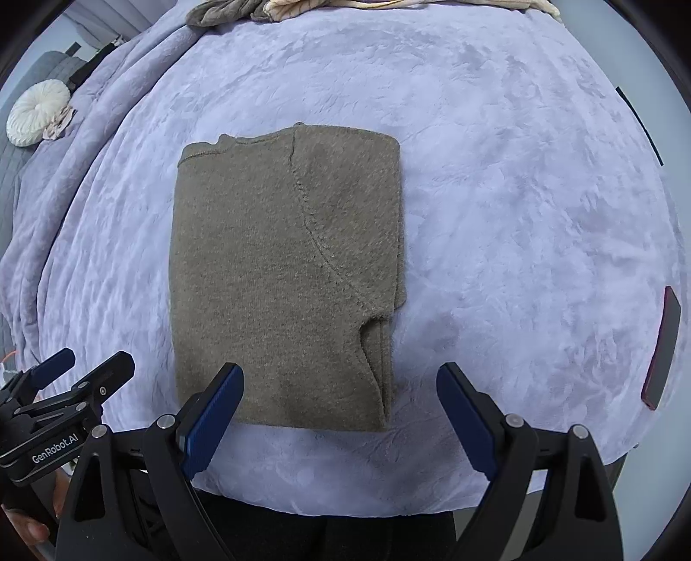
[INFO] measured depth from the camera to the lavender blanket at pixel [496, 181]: 0.206 meters
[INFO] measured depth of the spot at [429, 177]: 0.219 meters
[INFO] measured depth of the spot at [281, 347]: 0.185 meters
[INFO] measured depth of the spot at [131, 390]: 0.260 meters
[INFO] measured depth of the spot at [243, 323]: 0.192 meters
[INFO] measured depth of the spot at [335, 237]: 0.193 meters
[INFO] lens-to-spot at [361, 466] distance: 0.197 meters
